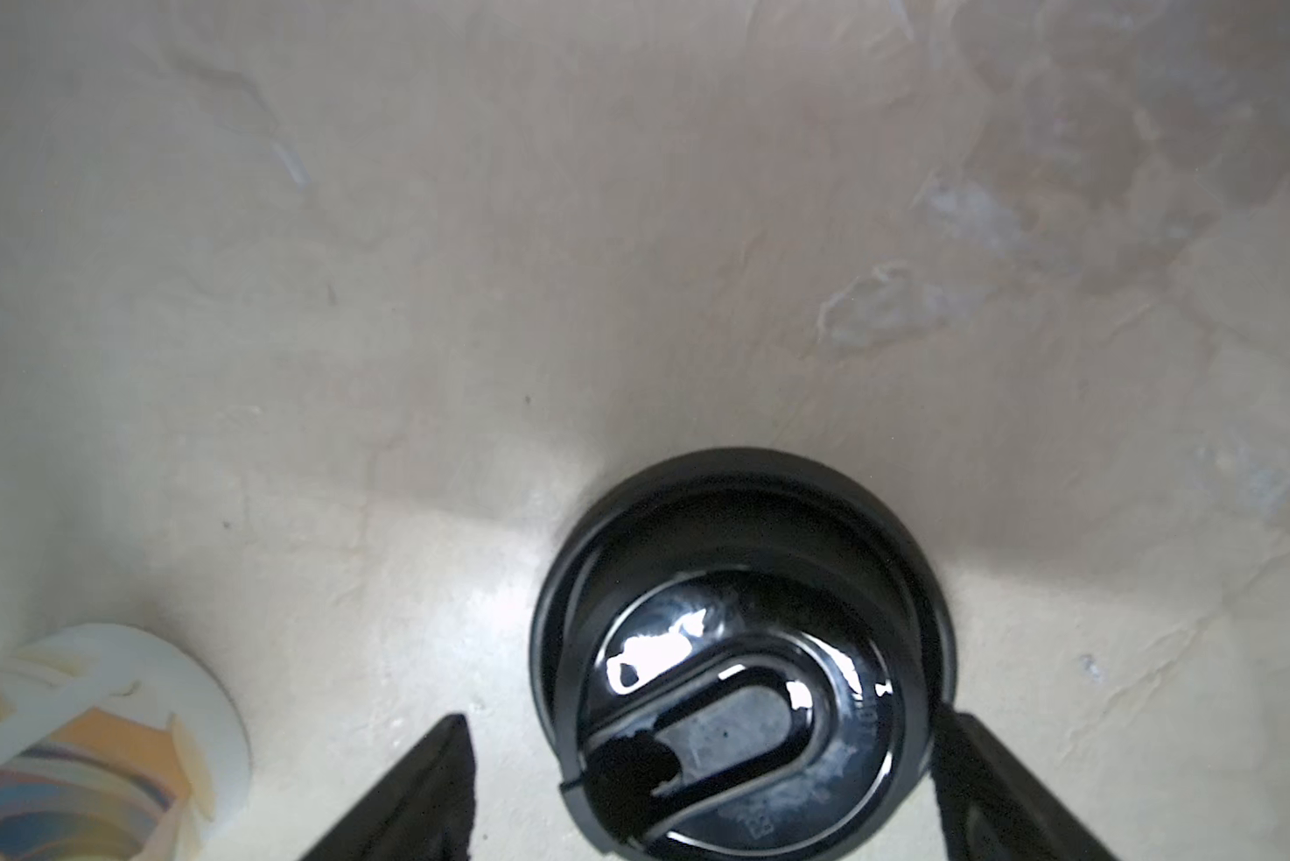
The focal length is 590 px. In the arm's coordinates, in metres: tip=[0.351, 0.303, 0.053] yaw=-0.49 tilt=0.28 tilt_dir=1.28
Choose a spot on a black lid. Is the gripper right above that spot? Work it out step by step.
Black lid: at (744, 629)
Spot straight below the gripper: (717, 690)
Offset right in the picture ≈ 0.004 m
Offset up in the picture ≈ 0.011 m
Picture right, in the arm's axes = (cos(yaw), sin(yaw)) = (cos(-0.49), sin(-0.49)) = (0.882, -0.471)
Picture up, in the arm's axes = (-sin(yaw), cos(yaw)) = (0.471, 0.882)
Move = offset right · picture right + offset up · picture up = 0.004 · (0.882, -0.471) + 0.011 · (0.471, 0.882) = (0.009, 0.008) m
Goal = tip + move = (0.351, 0.303) + (0.009, 0.008) = (0.360, 0.311) m
Length of the move = √(0.009² + 0.008²) = 0.012 m
Lined up (within 0.02 m)? 0.012 < 0.02, so yes
